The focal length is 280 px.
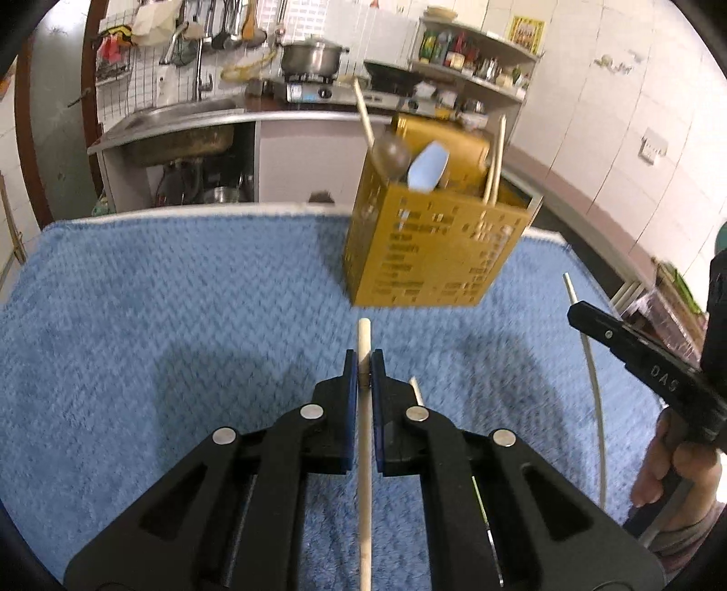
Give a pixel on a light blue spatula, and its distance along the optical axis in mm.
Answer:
(428, 166), 242 mm

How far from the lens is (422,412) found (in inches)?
3.10

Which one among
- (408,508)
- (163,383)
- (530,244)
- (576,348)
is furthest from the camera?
(530,244)

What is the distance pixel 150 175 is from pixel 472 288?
1.61m

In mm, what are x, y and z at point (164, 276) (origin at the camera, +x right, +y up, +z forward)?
(-208, 14, 242)

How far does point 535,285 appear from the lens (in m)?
0.37

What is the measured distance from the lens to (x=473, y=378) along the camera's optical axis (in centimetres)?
24.2

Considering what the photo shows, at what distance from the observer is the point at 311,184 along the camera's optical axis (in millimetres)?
1120

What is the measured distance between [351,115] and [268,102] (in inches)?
13.81

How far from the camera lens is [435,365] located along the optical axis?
0.801 feet

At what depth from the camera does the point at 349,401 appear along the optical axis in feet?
0.29

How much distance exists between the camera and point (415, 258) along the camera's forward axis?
23.9 cm

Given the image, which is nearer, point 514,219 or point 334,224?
point 514,219

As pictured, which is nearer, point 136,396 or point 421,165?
point 136,396

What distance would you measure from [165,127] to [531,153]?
180.8 cm

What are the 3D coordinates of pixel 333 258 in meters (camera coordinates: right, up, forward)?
(-0.033, 0.035, 0.314)

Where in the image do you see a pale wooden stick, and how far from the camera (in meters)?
(365, 337), 0.126 meters

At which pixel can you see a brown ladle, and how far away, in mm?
(393, 152), 225 mm

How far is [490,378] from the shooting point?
244 mm

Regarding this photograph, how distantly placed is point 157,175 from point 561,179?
7.056 feet

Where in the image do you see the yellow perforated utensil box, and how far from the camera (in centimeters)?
(432,255), 24.0 centimeters

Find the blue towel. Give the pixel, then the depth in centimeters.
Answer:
(182, 296), 23.2 centimeters
